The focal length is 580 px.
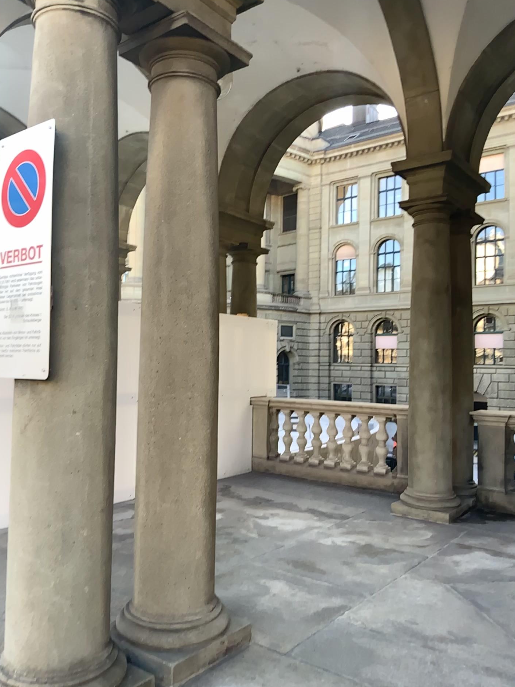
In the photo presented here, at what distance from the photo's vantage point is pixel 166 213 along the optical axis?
2908mm

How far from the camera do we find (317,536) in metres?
4.73

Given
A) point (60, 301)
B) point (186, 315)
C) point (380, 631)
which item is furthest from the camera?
point (380, 631)

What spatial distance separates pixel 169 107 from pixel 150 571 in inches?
90.9

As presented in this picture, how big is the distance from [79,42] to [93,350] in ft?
4.19

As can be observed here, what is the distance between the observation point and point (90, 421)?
2348 millimetres

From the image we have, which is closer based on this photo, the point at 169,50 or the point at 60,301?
the point at 60,301

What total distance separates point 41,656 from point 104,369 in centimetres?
114

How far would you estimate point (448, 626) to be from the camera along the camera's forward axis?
10.5 ft

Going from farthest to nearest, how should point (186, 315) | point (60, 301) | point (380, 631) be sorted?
point (380, 631) → point (186, 315) → point (60, 301)

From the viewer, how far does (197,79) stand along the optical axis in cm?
293

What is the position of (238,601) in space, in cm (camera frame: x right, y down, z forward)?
(-12, 152, 344)

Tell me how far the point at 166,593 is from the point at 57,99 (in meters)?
2.30

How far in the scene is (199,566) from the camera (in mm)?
2886

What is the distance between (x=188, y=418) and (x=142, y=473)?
14.9 inches

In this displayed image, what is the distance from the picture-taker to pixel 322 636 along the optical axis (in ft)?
9.95

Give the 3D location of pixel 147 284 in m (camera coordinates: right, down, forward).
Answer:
(-0.56, -0.30, 2.98)

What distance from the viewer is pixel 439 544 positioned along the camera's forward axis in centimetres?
462

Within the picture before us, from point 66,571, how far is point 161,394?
923 mm

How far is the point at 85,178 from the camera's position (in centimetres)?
236

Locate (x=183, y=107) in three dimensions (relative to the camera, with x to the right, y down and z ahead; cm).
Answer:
(-37, -119, 290)

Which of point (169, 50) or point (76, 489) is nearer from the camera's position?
point (76, 489)
